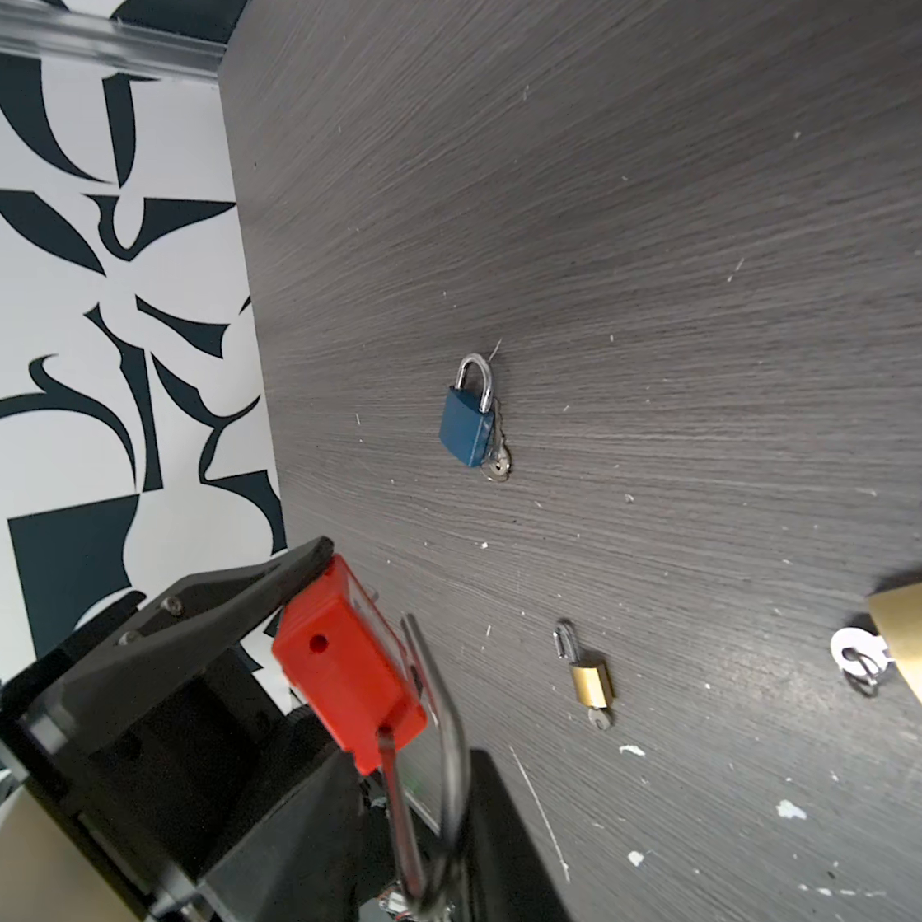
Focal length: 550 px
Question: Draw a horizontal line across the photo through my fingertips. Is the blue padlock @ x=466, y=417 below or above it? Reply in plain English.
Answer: In the photo, the blue padlock @ x=466, y=417 is above the fingertips.

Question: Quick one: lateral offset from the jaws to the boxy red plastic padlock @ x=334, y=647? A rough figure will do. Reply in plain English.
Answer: 17 mm to the left to line up with the boxy red plastic padlock @ x=334, y=647.

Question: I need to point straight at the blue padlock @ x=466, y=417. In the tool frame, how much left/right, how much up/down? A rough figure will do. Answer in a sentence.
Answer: The alignment correction needed for the blue padlock @ x=466, y=417 in the end effector's frame is 36 mm to the right and 42 mm down.

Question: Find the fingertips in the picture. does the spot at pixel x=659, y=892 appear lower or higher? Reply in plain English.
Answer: The spot at pixel x=659, y=892 is lower in the picture.

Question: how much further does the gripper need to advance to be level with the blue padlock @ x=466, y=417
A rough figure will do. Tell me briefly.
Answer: 252 mm more.

